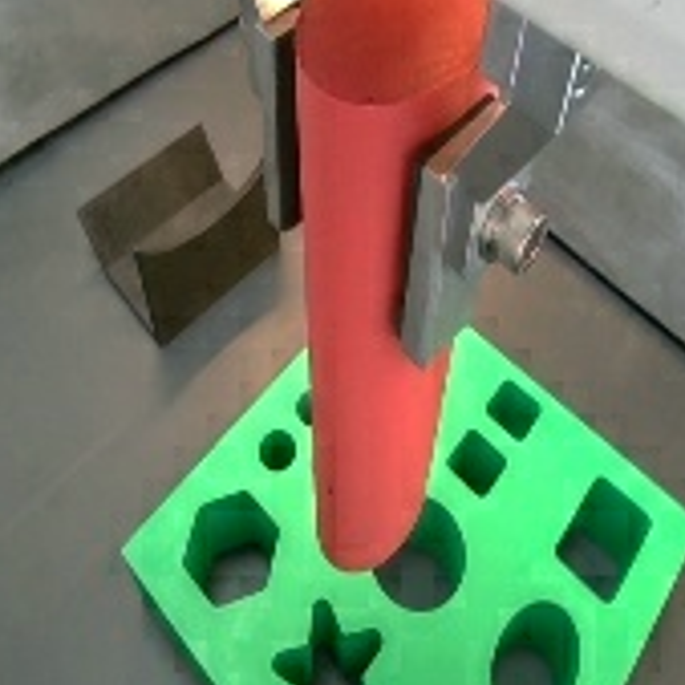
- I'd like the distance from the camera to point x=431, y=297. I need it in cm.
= 13.3
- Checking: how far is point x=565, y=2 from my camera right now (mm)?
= 78
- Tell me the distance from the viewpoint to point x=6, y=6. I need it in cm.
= 56.9
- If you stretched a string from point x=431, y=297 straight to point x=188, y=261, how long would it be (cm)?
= 34.8
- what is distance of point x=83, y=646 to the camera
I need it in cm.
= 36.5
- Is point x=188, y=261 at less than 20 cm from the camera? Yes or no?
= No
